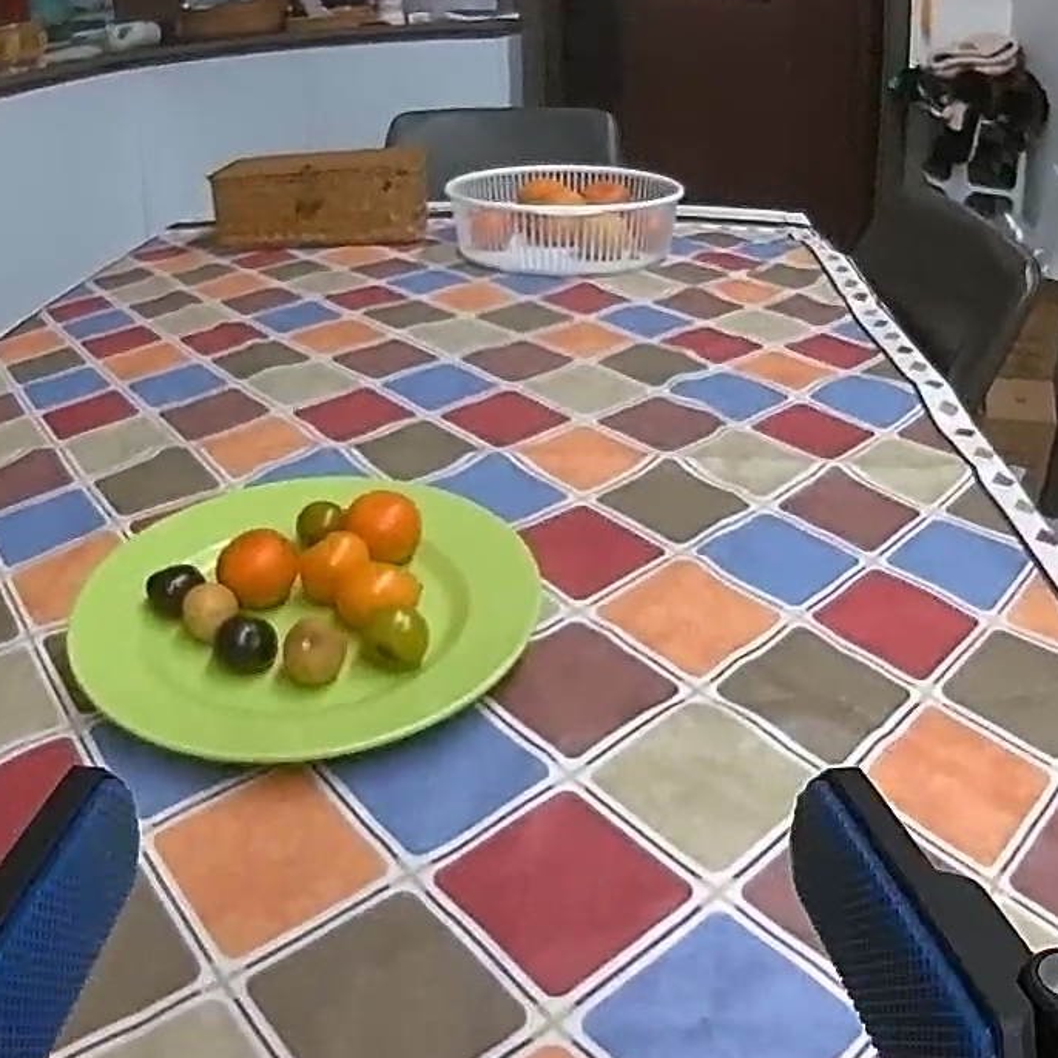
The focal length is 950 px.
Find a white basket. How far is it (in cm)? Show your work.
Pixel: (514, 235)
Endpoints: (454, 220), (674, 220)
Apparent size = 674 - 454 = 220 px
Real size ≈ 23.3 cm
Depth = focal length * real size / apparent size = 950 * 23.3 / 220 = 100.6 cm
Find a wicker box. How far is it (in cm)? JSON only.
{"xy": [352, 193], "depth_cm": 108.2}
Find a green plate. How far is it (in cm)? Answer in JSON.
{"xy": [145, 673], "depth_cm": 40.5}
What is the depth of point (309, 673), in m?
0.394
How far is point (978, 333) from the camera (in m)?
0.669
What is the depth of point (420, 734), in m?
0.382
